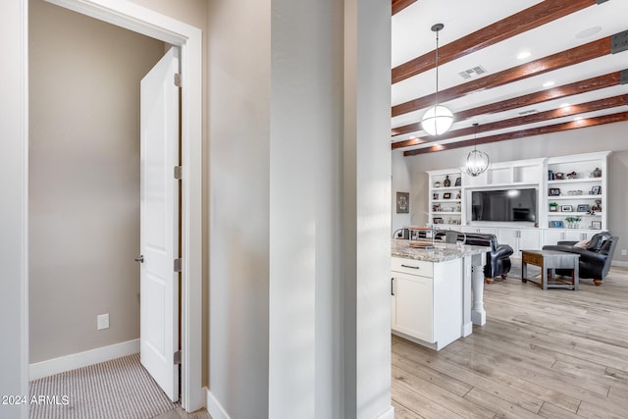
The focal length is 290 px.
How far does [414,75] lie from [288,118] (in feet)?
12.3

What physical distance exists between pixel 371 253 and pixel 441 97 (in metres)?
4.79

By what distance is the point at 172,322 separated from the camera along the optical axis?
1999mm

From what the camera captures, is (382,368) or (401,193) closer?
(382,368)

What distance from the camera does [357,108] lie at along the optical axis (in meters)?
1.55

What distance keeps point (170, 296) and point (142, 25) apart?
5.76 feet

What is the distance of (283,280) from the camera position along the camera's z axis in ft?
4.54

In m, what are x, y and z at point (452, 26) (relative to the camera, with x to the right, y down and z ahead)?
(1.63, -2.15, 3.37)

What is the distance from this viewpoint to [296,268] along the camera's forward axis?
1.44 meters

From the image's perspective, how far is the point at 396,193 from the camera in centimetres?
1000

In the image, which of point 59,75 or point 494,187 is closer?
point 59,75

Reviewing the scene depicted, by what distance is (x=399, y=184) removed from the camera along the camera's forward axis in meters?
10.3

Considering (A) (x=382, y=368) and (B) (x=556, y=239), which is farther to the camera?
(B) (x=556, y=239)

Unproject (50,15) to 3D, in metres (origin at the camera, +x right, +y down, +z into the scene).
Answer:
(-2.15, -1.58, 2.33)

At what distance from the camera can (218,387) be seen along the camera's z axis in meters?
1.83

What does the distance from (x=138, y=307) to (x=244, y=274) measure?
1.84m

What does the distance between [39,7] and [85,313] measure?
2.54m

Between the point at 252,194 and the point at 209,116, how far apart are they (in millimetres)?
857

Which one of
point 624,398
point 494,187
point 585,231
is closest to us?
point 624,398

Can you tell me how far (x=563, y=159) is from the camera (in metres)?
7.24

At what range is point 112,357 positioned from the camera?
2578 millimetres

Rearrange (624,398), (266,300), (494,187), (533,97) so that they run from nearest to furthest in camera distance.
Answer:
(266,300), (624,398), (533,97), (494,187)

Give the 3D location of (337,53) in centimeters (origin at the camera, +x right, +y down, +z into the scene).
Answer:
(13, -87, 160)
